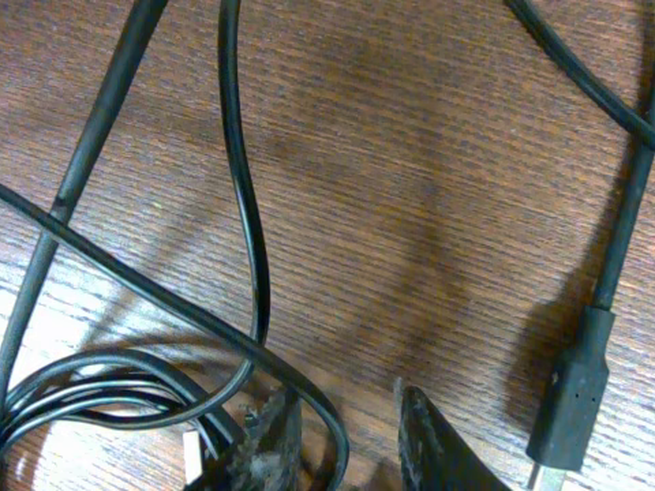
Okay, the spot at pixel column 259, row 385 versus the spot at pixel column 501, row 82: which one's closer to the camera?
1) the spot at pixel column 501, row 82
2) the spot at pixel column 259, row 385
1)
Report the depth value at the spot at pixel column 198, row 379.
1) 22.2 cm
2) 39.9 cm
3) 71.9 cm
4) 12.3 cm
4)
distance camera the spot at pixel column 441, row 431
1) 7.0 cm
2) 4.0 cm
1)
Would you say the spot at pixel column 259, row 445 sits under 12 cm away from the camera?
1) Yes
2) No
1)
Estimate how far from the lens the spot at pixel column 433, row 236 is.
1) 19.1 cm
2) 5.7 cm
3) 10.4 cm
3)
